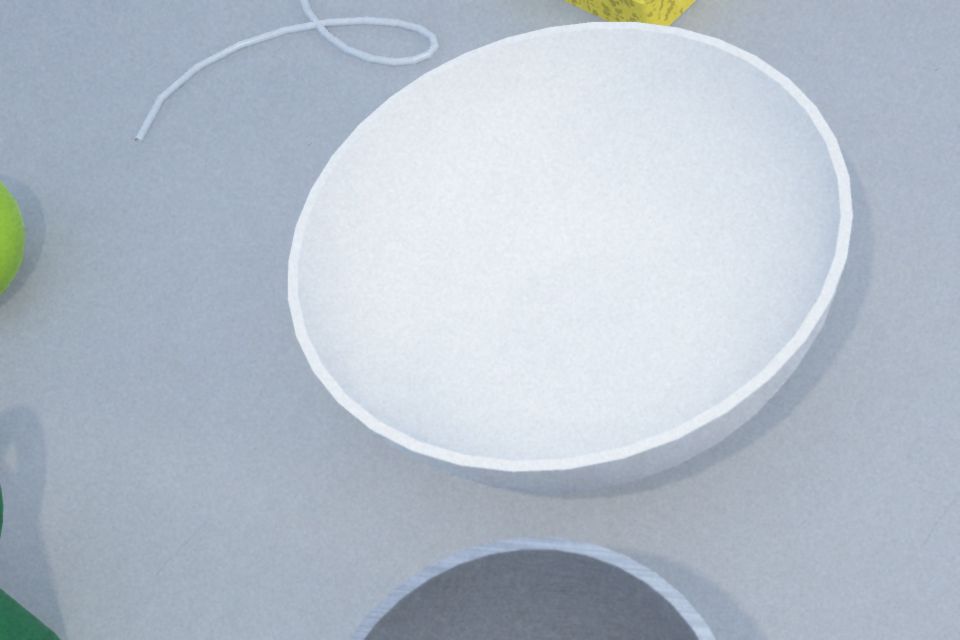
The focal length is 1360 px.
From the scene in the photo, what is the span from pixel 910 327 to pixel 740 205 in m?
0.062

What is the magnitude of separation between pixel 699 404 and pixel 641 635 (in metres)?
0.090

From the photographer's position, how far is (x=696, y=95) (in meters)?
0.418

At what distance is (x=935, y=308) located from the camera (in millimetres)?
403

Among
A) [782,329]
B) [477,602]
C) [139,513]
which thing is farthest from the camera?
[139,513]

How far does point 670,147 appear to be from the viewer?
0.431 meters

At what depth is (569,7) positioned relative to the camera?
1.700ft

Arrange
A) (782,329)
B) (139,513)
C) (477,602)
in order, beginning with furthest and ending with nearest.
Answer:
(139,513)
(782,329)
(477,602)

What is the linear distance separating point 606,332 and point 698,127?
70 mm

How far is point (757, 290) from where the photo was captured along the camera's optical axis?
0.405m

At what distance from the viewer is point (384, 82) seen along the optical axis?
51.8 centimetres

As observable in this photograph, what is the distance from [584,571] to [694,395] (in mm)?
106

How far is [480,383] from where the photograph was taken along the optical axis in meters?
0.420

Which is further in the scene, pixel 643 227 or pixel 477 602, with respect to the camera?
pixel 643 227

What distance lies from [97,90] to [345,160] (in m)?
0.189

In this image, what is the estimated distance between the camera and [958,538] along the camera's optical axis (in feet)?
1.182

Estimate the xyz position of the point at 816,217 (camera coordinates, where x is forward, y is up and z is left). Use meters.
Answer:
(0.382, 0.029, -0.095)

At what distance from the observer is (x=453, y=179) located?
440mm

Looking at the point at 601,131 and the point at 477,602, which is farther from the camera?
the point at 601,131

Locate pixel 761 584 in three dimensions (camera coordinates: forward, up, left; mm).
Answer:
(366, -71, -76)

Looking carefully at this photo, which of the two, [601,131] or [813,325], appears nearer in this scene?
[813,325]

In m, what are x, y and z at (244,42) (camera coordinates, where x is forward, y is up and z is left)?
(0.548, 0.112, 0.095)

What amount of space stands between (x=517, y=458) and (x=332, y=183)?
10.0 cm
